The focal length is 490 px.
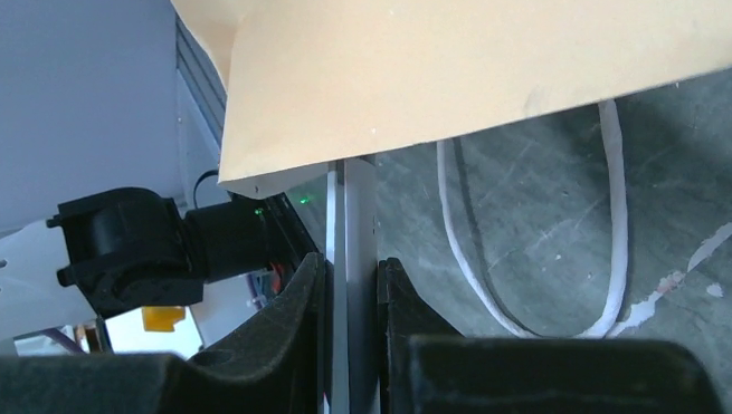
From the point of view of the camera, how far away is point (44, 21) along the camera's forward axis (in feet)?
1.603

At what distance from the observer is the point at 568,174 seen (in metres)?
0.167

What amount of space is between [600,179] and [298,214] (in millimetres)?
258

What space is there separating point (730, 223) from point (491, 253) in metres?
0.094

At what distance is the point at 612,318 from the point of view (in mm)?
164

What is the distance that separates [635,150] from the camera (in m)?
0.145

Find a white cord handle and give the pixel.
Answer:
(619,220)

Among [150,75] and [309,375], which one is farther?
[150,75]

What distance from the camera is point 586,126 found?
15.8cm

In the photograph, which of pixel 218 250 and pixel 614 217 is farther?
pixel 218 250

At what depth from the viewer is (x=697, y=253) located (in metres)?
0.136

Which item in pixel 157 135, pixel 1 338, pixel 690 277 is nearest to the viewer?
pixel 690 277

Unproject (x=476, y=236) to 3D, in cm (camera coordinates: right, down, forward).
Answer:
(4.9, 1.3, 21.4)

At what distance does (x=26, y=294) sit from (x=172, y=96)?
0.365 meters

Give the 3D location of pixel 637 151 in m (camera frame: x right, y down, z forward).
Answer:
(0.083, -0.017, 0.145)

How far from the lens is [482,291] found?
0.217 metres

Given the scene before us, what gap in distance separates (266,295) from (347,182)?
38.8 centimetres

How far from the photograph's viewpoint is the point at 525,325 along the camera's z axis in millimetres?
200
